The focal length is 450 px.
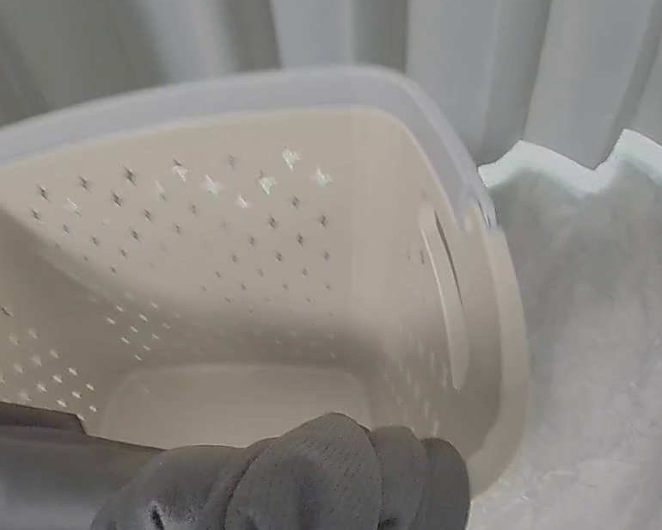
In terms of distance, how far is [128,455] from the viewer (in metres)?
0.171

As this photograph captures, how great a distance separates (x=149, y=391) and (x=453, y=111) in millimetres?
597

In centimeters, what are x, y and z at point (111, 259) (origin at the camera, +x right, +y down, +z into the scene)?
(-20.3, -1.0, 38.7)

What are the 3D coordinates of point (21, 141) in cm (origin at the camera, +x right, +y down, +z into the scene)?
(-23.0, -10.6, 29.2)

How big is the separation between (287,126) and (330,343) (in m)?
0.246

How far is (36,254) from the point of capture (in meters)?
0.360

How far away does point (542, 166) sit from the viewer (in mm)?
792

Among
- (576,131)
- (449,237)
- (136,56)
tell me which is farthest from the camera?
(576,131)

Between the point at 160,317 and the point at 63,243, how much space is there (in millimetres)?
139

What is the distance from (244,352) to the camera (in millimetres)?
495

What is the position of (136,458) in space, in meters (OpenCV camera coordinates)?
(-0.083, 0.083, 0.169)

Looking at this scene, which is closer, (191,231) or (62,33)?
(191,231)

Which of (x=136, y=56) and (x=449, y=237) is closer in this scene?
(x=449, y=237)

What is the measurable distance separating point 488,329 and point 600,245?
0.618 meters

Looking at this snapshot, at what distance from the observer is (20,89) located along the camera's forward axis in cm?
54.8

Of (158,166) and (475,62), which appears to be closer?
(158,166)

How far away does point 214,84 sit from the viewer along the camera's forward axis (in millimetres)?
285

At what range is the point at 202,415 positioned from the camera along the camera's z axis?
0.485 metres

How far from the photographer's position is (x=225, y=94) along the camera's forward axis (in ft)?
0.951

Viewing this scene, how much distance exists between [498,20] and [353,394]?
0.512 meters

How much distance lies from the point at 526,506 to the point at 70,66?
79.7 centimetres

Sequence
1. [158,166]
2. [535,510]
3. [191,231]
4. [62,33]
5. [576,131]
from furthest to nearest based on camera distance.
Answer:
[576,131] → [62,33] → [535,510] → [191,231] → [158,166]

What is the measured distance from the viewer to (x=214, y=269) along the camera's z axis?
1.329ft
